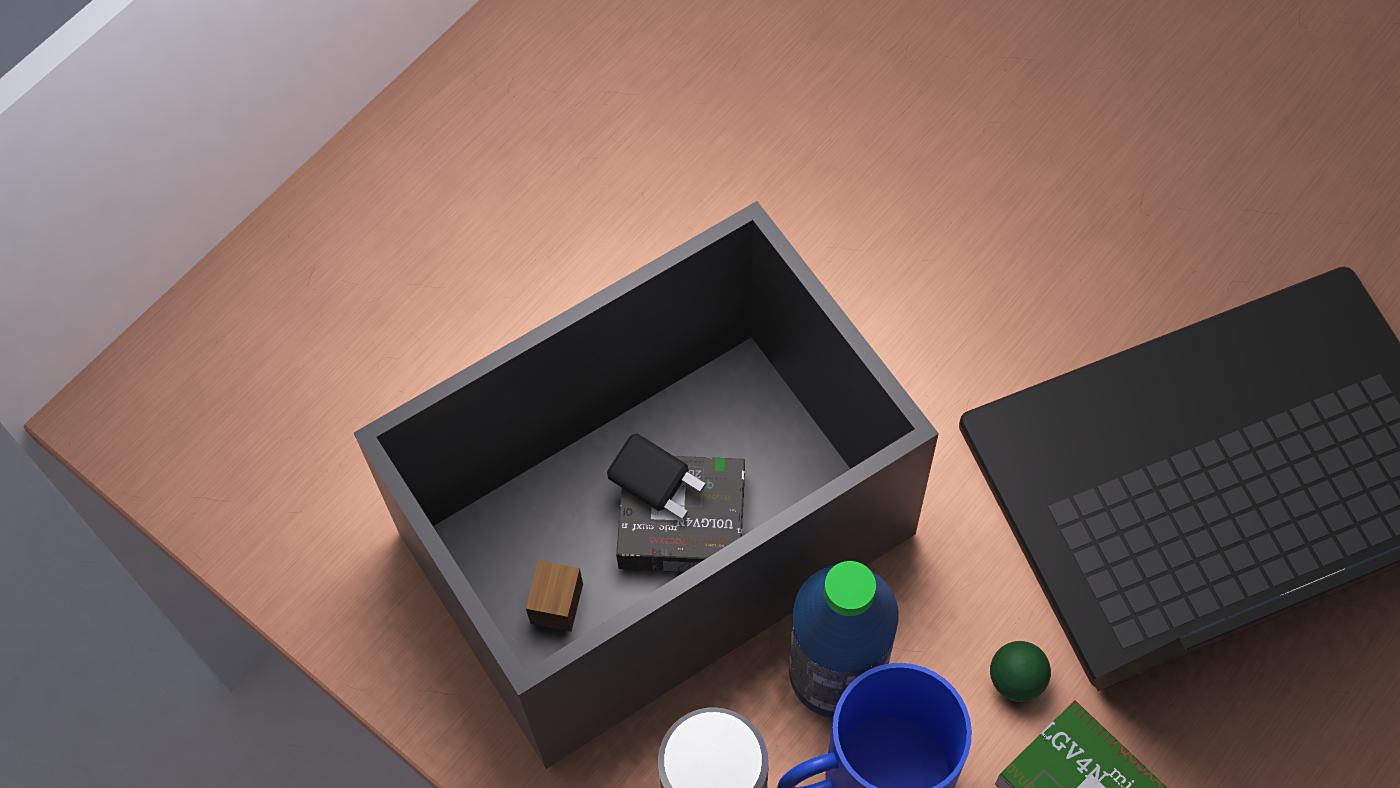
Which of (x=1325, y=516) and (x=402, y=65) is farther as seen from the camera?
(x=402, y=65)

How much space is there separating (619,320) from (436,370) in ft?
0.663

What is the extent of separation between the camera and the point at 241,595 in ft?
4.254

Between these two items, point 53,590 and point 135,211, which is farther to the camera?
point 53,590

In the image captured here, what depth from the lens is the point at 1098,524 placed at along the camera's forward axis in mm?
1292

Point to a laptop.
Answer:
[1205, 474]

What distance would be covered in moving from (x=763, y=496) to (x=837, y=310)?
0.183m

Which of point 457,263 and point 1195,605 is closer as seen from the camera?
point 1195,605

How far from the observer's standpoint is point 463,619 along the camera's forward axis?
1.173m

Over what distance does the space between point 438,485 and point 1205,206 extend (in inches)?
24.04

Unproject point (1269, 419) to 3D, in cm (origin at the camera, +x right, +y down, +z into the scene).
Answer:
(40.1, 1.8, 132.4)

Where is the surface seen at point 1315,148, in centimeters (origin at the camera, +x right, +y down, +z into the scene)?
(47.0, -18.7, 143.5)

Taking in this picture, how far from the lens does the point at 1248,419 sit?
1.325m

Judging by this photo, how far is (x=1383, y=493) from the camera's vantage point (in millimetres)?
1298

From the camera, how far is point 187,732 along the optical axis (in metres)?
1.916

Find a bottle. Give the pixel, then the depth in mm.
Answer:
(839, 632), 1129 mm

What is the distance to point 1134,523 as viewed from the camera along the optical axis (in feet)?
4.240

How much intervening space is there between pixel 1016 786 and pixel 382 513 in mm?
472

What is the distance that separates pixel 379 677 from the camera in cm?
126.9
